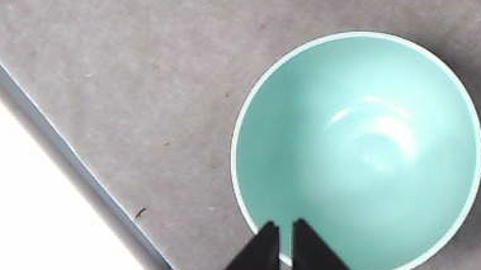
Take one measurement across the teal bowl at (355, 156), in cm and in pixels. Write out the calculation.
Actual span: about 10.8 cm
Opposite edges: (241, 112), (476, 192)
Apparent span = sqrt((476 - 241)^2 + (192 - 112)^2) = 248 px
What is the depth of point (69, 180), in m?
0.382
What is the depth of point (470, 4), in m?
0.325
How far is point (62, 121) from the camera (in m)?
0.397
